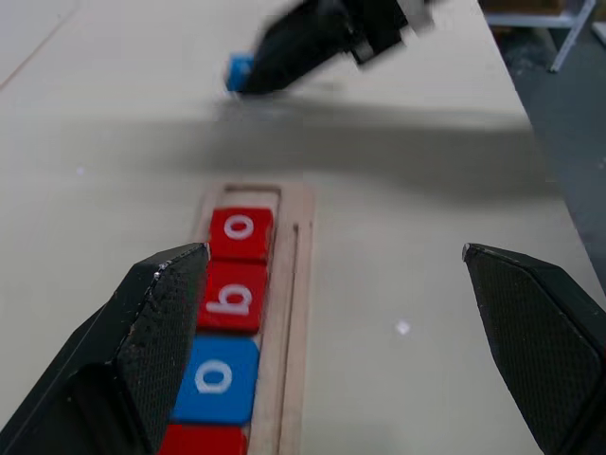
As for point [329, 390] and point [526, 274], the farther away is point [329, 390].
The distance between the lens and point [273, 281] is 6.8 in.
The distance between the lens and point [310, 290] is 6.8 in.
